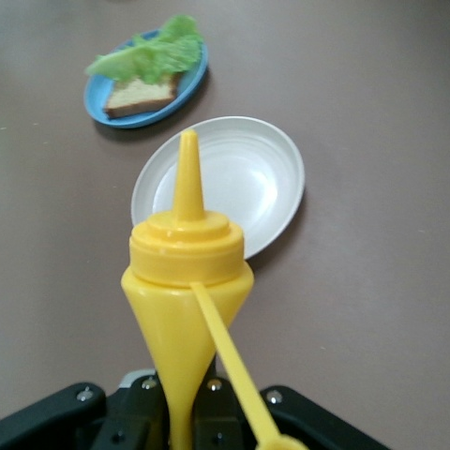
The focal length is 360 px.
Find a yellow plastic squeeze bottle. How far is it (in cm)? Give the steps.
Location: (187, 244)
Edge pixels: (131, 307), (251, 271)
Span in the image = sqrt((251 - 131)^2 + (307 - 271)^2) = 125 px
True span: about 4.1 cm
Distance from the camera = focal length * true span / span in the image = 360 * 4.1 / 125 = 11.8 cm
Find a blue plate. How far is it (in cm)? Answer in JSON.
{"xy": [98, 88], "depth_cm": 56.4}
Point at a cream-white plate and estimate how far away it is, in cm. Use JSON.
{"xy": [250, 163], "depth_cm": 42.2}
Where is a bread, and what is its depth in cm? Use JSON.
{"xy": [134, 96], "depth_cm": 52.5}
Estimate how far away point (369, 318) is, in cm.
31.5
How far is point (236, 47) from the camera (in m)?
0.539
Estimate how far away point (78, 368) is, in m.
0.381
